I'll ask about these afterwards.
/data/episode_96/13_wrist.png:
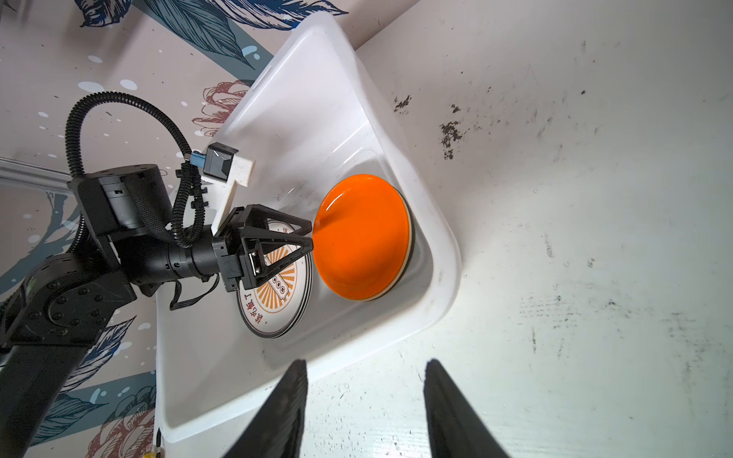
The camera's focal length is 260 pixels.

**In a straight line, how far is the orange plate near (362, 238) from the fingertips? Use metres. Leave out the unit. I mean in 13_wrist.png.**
0.253

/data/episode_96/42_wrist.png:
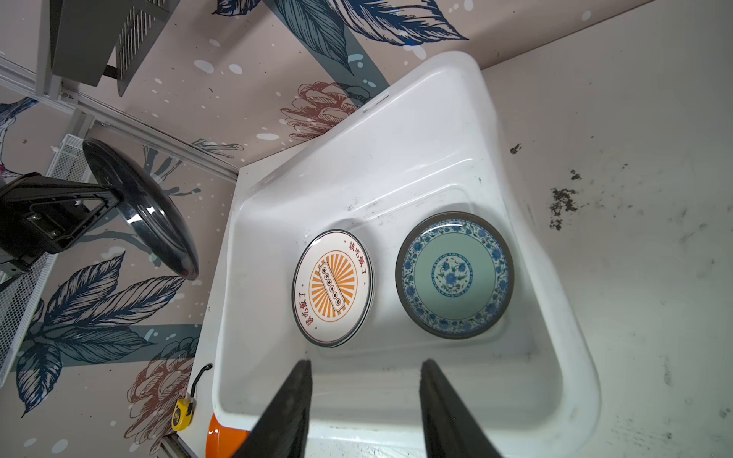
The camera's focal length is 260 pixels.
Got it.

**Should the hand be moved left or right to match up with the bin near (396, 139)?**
right

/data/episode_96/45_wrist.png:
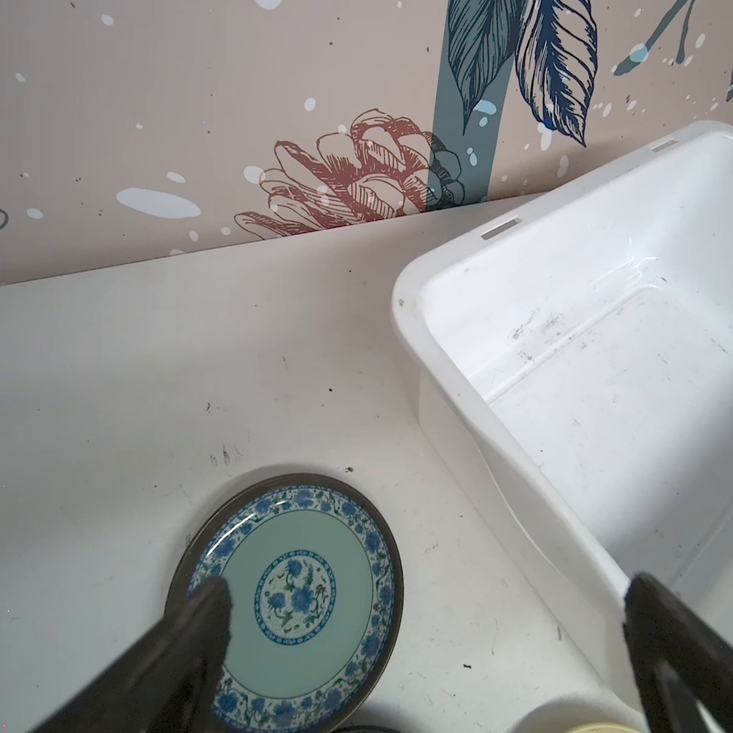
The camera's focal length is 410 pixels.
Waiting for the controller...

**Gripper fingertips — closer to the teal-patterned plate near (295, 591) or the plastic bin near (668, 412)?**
teal-patterned plate

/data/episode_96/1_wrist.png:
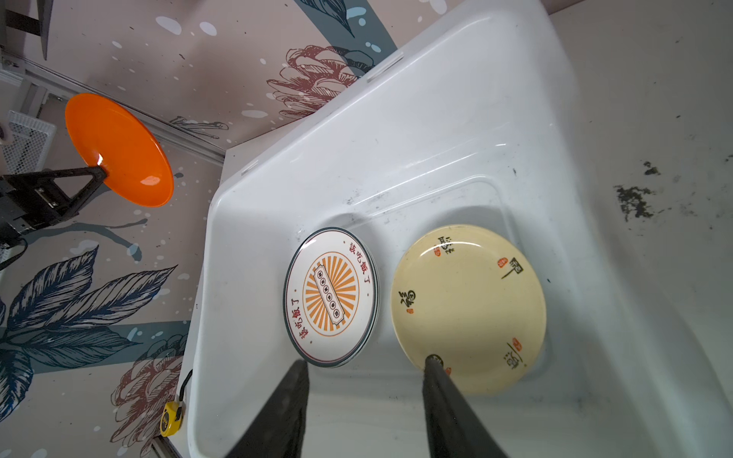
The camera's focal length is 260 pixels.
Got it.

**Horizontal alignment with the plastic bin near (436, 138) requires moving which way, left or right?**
right

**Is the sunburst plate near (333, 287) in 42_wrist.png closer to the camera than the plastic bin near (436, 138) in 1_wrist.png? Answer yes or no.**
no

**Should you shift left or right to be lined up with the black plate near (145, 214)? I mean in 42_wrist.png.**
left

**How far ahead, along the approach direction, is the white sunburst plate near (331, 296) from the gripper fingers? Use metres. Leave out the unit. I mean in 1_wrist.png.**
0.229

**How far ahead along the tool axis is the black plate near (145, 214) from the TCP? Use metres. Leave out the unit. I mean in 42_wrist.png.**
0.187

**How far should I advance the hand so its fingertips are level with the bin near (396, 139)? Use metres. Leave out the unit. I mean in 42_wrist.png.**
0.286

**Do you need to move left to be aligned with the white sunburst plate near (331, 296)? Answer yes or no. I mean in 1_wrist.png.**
yes

